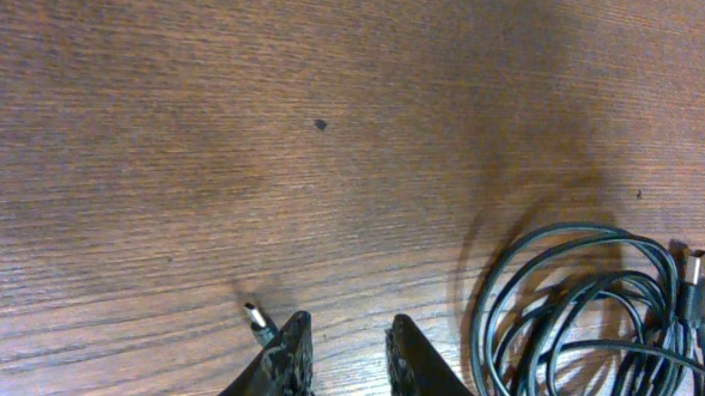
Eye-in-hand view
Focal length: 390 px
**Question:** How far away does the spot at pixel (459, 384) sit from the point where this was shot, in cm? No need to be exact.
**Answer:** about 6cm

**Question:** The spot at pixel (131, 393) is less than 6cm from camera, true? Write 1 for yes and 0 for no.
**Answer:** 0

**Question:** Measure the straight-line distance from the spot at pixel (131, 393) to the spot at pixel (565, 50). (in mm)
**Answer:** about 217mm

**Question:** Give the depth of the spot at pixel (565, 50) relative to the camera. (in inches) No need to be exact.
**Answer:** about 7in

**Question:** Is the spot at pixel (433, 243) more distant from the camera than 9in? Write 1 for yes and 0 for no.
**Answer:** 0

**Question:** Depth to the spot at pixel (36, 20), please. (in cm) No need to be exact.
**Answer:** about 11cm

